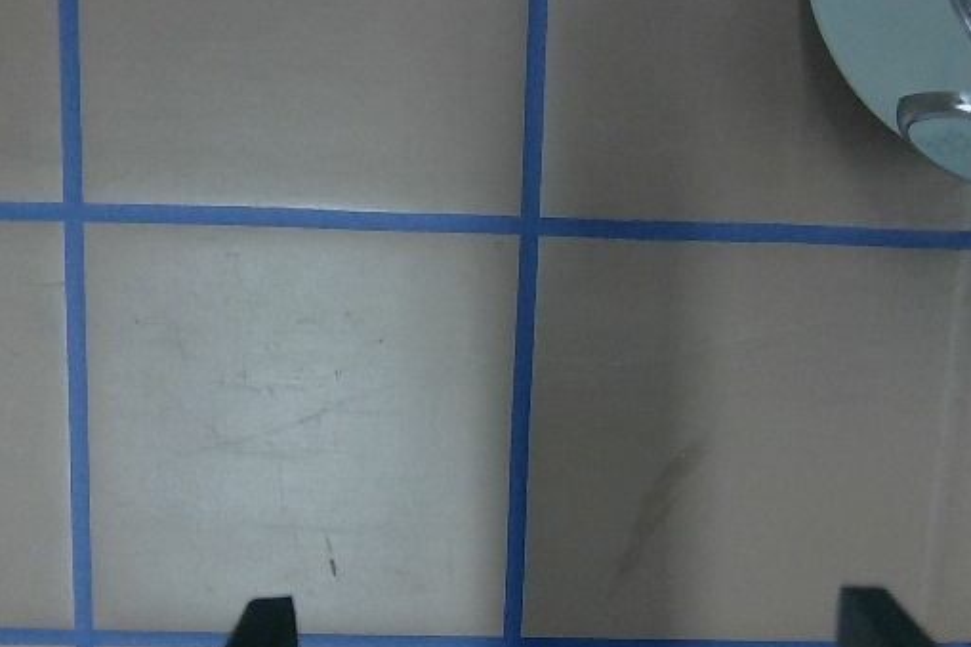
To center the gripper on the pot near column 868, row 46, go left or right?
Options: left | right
right
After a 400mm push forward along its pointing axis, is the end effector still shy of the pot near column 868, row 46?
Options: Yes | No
No
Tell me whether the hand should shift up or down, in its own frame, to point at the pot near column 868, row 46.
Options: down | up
up
